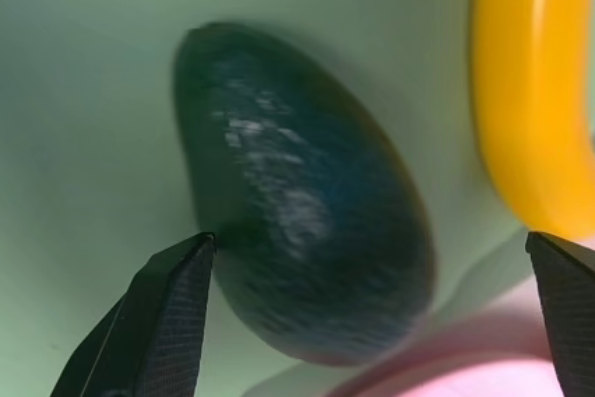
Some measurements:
- Do you know how wide the dark green avocado is? Tell me briefly.
- About 5.7 centimetres.
- I want to know how far the mint green plate is from the camera. Tell me briefly.
- The camera is 12.7 centimetres from the mint green plate.
- Along whichever side is longest, how long is the dark green avocado? Tell me briefly.
- Estimated 9.2 centimetres.
- What depth does the camera see the dark green avocado at? Tell me briefly.
- 12.9 centimetres, roughly.
